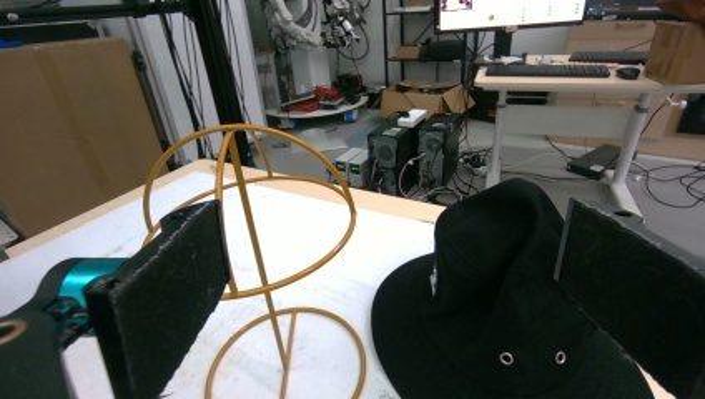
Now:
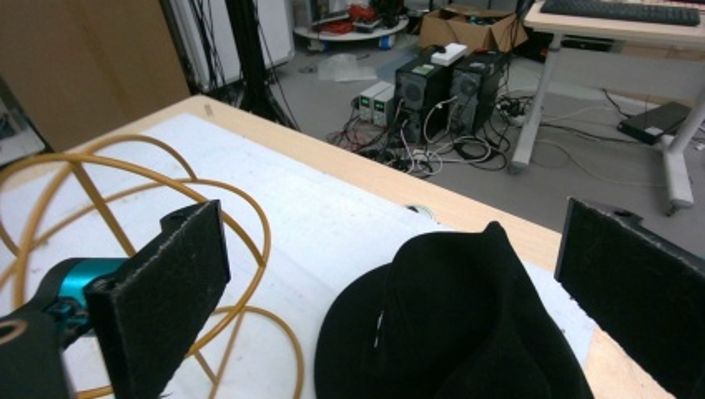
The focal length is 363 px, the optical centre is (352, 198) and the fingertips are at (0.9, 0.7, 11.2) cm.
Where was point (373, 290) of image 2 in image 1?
[417, 266]
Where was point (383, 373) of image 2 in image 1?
[446, 306]
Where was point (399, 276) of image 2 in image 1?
[446, 228]
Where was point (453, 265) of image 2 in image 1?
[490, 210]
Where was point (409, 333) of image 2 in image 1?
[467, 260]
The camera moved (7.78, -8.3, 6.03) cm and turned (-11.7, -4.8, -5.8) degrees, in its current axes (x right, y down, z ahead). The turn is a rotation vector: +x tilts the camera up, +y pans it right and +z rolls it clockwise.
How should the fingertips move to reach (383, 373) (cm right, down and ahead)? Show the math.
Same point in image 1: (446, 306)
Lens distortion: small
With the camera's turn undone = (446, 306) rotated by (11.7, 4.8, 5.8) degrees = (467, 241)
Shift in y = 241 - 373 = -132 px
Pixels from centre = 241 - 198 = 43 px
Depth = (focal length * move down - pixels from centre * move ahead) / shift = (363 * (-8.3) - 43 * 6.03) / (-132) = (-3012.9 - 259.29) / (-132) = -3272.19 / (-132) = 24.8 cm
Right of the camera = (x - centre x) * depth / focal length = (383 - 352) * 24.8 / 363 = 2.1 cm
Down from the camera = (y - centre y) * depth / focal length = (373 - 198) * 24.8 / 363 = 12.0 cm
From the fingertips = (right, down, depth) - fingertips = (2.1, 12.0, 24.8) - (0.9, 0.7, 11.2) = (1.2, 11.3, 13.6) cm
Would the fingertips close on that exact spot? no
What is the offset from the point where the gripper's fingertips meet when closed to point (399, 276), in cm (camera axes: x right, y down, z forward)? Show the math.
Same point in image 1: (446, 228)
Lens distortion: small
With the camera's turn undone = (446, 228) rotated by (11.7, 4.8, 5.8) degrees = (480, 165)
Shift in y = 165 - 276 = -111 px
Pixels from centre = 165 - 198 = -33 px
Depth = (focal length * move down - pixels from centre * move ahead) / shift = (363 * (-8.3) - (-33) * 6.03) / (-111) = (-3012.9 - (-198.99)) / (-111) = -2813.91 / (-111) = 25.4 cm
Right of the camera = (x - centre x) * depth / focal length = (399 - 352) * 25.4 / 363 = 3.3 cm
Down from the camera = (y - centre y) * depth / focal length = (276 - 198) * 25.4 / 363 = 5.5 cm
From the fingertips = (right, down, depth) - fingertips = (3.3, 5.5, 25.4) - (0.9, 0.7, 11.2) = (2.4, 4.8, 14.2) cm
Would the fingertips close on that exact spot? no
